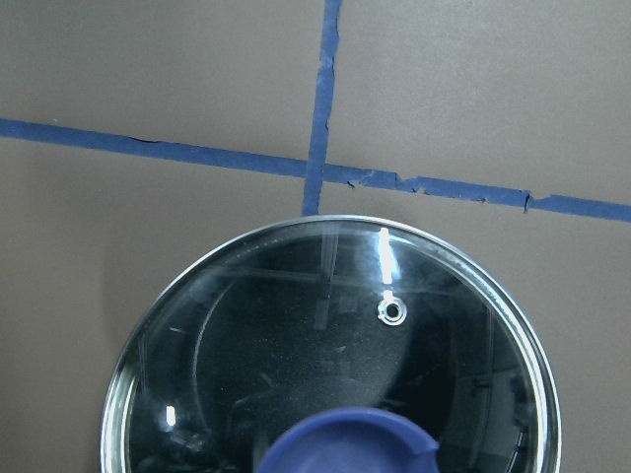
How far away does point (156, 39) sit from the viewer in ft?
0.843

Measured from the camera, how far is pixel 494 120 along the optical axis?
0.267 m

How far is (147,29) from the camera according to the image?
257 millimetres

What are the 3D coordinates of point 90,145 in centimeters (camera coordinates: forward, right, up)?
(25.5, -12.6, 5.2)

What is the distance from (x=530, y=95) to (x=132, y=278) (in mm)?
252

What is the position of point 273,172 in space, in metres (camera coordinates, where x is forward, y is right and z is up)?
(0.261, -0.024, 0.038)

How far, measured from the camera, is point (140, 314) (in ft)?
0.845

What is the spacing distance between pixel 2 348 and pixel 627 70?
0.395 meters

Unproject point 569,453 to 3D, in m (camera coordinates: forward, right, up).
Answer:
(0.272, 0.151, -0.128)

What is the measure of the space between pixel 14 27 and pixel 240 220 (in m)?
0.164

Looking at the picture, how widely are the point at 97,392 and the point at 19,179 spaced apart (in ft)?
0.414

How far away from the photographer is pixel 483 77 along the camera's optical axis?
0.267 m

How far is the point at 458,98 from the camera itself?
0.266 m

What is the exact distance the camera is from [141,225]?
25.7cm

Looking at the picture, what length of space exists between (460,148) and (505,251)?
0.066 meters

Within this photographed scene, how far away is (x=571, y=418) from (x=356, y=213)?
177 mm

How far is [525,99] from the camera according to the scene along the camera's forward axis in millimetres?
268

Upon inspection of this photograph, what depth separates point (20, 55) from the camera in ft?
0.829
